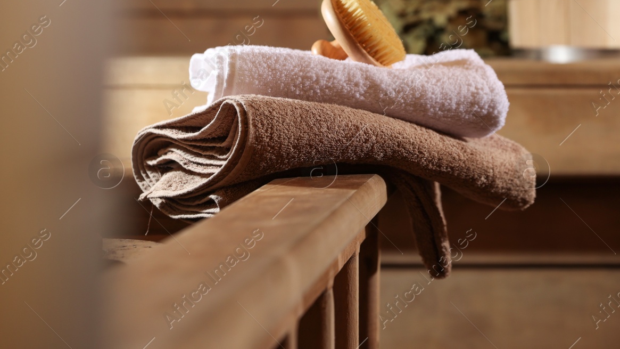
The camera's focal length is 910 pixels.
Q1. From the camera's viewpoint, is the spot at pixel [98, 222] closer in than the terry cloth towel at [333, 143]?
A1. Yes.

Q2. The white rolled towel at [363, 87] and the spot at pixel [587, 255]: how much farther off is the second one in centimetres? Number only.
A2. 53.2

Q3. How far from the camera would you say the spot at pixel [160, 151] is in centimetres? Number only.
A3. 86.3

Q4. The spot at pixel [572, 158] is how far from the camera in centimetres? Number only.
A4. 127.8

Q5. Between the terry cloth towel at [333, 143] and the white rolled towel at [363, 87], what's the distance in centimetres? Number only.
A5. 6.7

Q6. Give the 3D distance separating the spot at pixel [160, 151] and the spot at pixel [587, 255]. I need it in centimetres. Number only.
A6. 73.6

